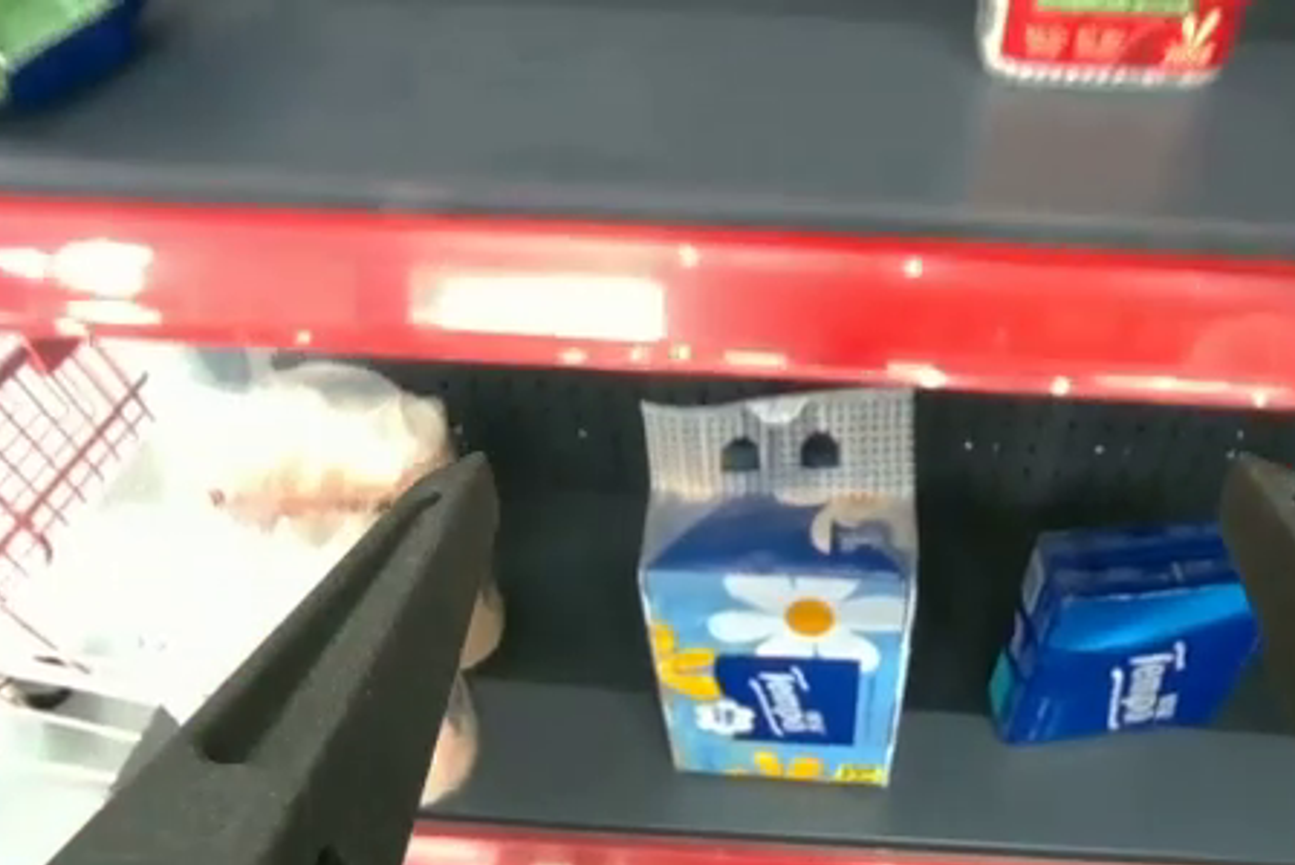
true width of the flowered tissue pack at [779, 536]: 130 millimeters.
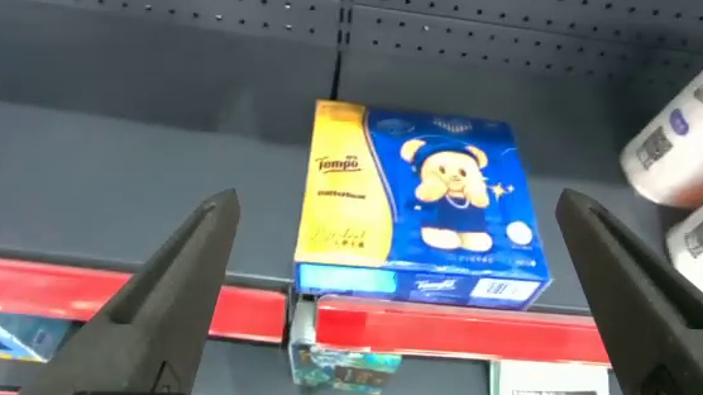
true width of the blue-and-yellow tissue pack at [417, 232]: 154 millimeters.
